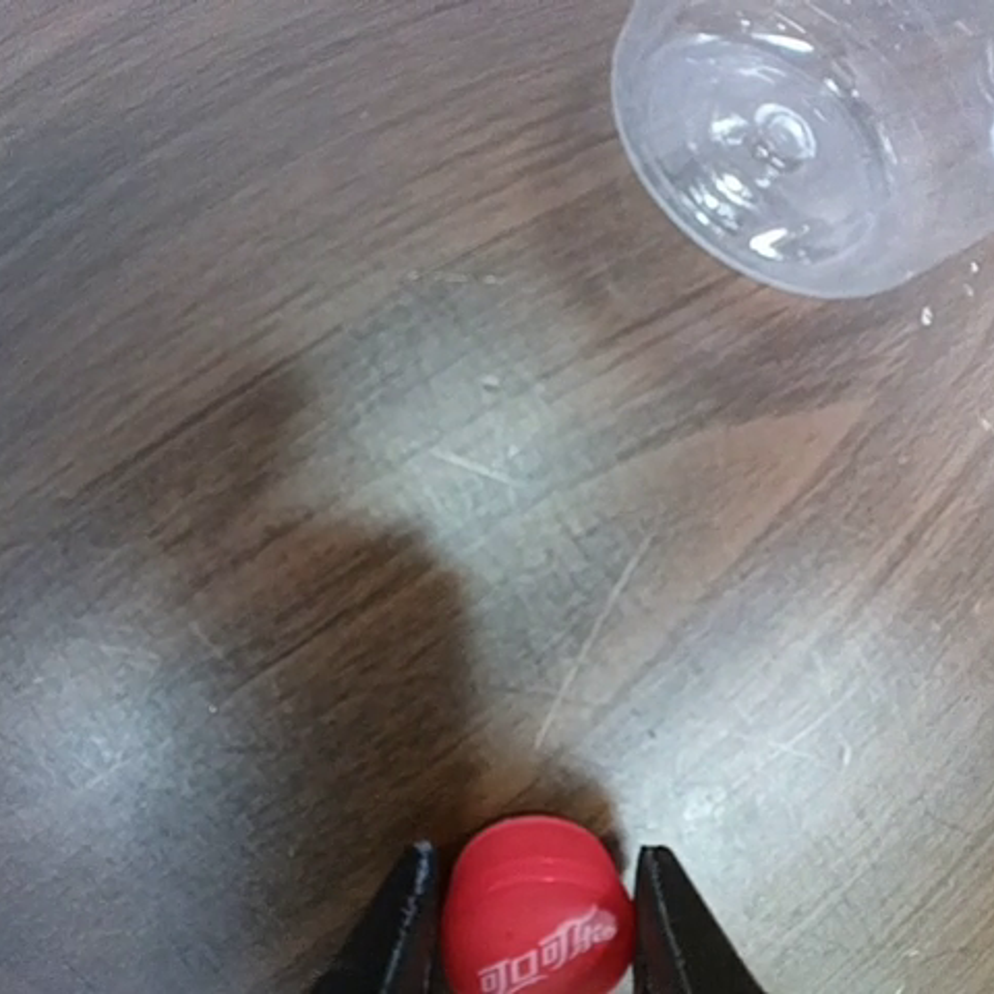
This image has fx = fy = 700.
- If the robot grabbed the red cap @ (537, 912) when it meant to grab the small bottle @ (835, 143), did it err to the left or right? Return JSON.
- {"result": "left"}
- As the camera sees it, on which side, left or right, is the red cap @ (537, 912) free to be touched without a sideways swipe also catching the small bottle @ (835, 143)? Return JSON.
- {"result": "left"}
